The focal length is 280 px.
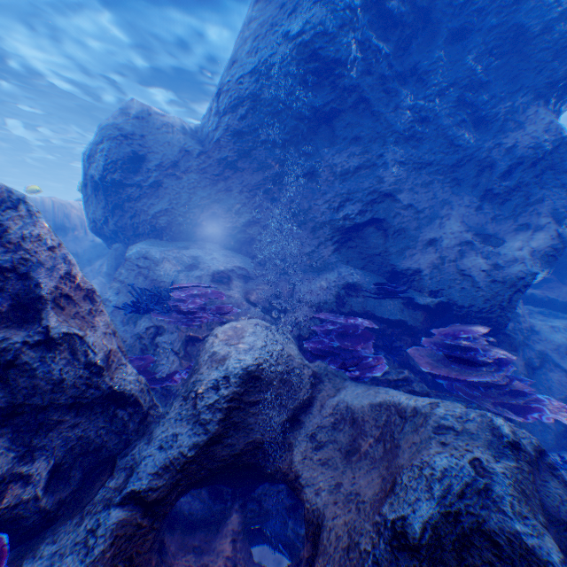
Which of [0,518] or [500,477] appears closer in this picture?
[500,477]

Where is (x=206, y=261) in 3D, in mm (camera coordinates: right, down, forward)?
(-1906, -540, 7051)

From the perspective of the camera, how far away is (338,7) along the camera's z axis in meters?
5.78

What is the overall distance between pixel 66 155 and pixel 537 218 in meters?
30.3

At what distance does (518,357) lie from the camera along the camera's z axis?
238 inches

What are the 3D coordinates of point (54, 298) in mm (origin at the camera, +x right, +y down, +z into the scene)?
(-2408, 154, 2980)

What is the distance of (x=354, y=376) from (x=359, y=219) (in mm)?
3485

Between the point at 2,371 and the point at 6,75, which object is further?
the point at 6,75

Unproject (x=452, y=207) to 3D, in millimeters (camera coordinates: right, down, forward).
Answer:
(3921, -1760, 6586)

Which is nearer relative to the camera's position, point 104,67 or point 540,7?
point 540,7

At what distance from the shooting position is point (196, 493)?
13.2 feet

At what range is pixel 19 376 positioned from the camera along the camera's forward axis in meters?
2.61

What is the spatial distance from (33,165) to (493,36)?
34.2m

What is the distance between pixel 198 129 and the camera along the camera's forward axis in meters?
7.78

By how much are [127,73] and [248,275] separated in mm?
12582

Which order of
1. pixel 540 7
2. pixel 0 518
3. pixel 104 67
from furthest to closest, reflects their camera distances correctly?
1. pixel 104 67
2. pixel 540 7
3. pixel 0 518

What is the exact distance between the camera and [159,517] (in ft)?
8.99

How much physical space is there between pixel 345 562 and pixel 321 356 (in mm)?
3000

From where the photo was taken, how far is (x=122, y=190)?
721 centimetres

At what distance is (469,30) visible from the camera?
622 cm

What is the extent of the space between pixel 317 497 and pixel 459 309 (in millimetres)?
4577

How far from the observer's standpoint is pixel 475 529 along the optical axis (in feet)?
6.47

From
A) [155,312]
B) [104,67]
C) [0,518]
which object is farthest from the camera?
[104,67]
